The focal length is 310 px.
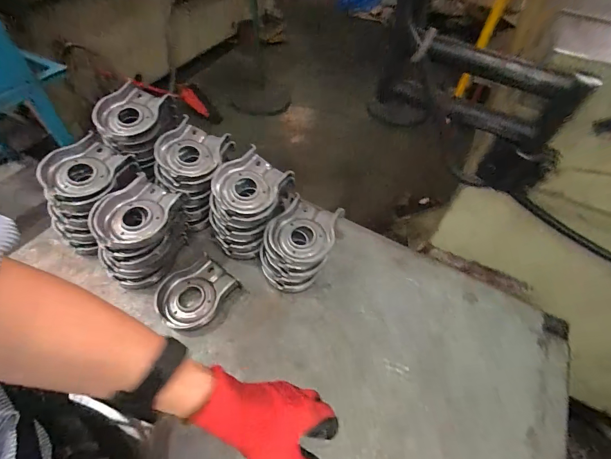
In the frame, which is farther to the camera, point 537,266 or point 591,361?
point 591,361

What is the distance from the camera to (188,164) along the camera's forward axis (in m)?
0.557

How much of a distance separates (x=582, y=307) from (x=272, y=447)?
61.8cm

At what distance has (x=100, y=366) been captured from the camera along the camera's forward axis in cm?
24.7

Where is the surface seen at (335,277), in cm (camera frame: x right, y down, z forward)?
(5.3, 8.6, 56.1)

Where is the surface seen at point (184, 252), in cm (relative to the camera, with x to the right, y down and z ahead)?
(-22.4, 4.2, 58.3)

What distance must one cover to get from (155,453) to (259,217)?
341 millimetres

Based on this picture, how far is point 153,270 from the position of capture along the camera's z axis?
0.514 m

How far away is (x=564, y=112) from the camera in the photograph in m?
0.340

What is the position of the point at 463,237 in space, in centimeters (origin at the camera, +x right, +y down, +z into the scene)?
(30.1, 1.5, 59.7)

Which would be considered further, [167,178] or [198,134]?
[198,134]

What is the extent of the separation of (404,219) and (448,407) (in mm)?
1005

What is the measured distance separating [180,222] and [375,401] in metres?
0.415

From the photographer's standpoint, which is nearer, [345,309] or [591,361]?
[345,309]

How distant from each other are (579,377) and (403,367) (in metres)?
0.528

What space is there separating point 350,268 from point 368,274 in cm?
3.4

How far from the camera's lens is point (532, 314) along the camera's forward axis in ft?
1.735

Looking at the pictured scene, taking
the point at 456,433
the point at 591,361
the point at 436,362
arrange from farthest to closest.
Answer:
1. the point at 591,361
2. the point at 436,362
3. the point at 456,433

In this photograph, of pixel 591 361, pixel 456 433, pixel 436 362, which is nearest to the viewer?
pixel 456 433

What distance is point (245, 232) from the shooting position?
525mm

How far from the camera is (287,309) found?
1.721 feet

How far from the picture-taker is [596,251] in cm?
49.6

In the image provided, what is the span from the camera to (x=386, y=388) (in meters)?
0.461
